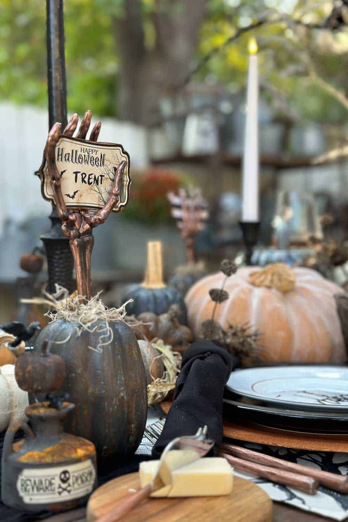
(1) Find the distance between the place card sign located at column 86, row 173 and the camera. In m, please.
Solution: 0.796 m.
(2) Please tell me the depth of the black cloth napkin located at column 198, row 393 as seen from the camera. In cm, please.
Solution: 81.6 cm.
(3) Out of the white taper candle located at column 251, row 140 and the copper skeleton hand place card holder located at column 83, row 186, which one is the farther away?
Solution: The white taper candle.
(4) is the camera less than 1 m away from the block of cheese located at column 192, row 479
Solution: Yes.
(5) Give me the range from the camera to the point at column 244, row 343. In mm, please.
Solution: 1052 mm.
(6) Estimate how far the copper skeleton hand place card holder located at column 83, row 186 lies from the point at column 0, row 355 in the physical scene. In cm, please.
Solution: 23.7 cm.
